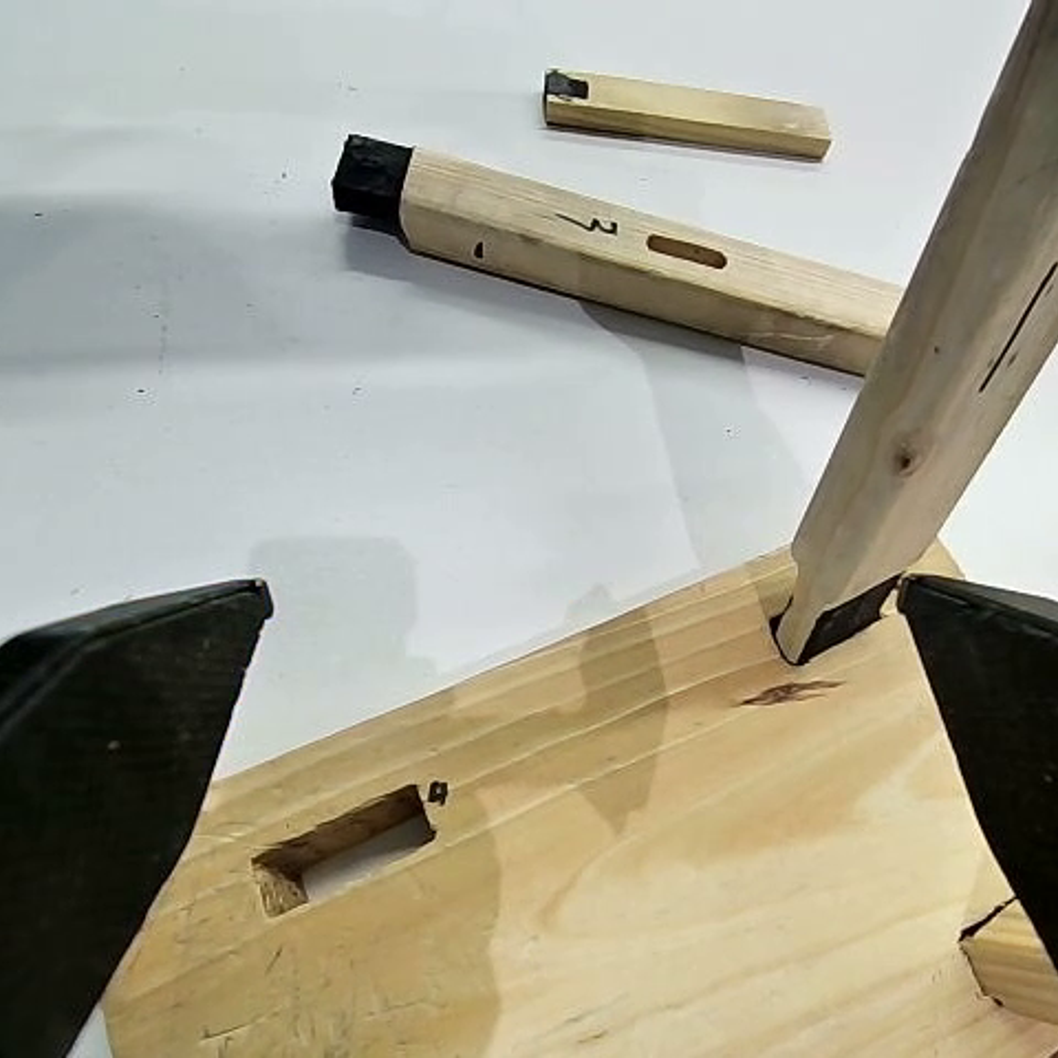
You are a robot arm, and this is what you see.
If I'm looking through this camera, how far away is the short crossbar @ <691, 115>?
302mm
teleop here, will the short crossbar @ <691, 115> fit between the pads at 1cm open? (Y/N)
N
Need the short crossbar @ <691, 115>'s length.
135mm
